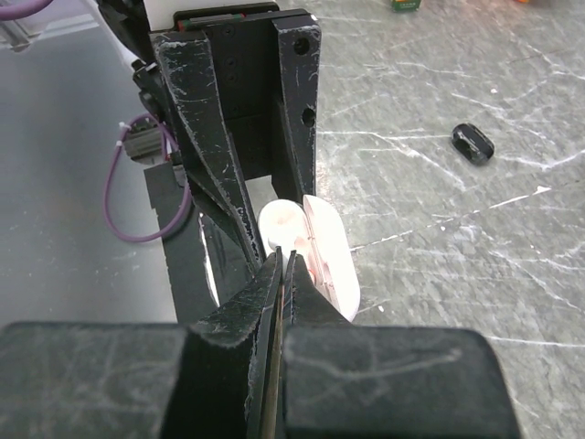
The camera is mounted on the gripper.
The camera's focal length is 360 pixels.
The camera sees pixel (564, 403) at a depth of 42.0 cm.
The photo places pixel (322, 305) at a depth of 9.1 cm.
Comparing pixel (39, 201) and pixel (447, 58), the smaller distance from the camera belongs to pixel (39, 201).
